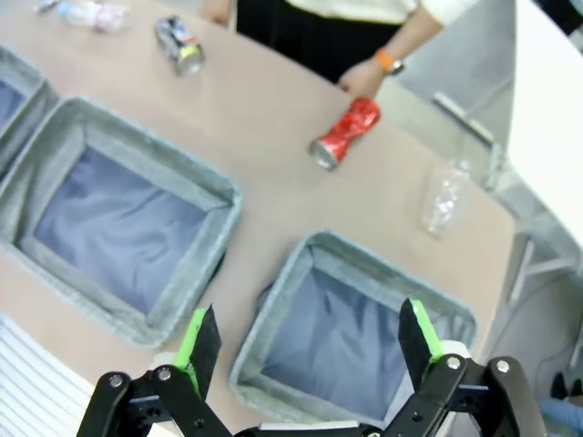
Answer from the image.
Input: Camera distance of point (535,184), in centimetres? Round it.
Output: Depth: 64 cm.
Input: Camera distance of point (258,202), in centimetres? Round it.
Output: Depth: 47 cm.
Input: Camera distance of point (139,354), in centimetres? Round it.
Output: Depth: 38 cm.
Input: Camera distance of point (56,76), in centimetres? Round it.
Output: Depth: 44 cm.
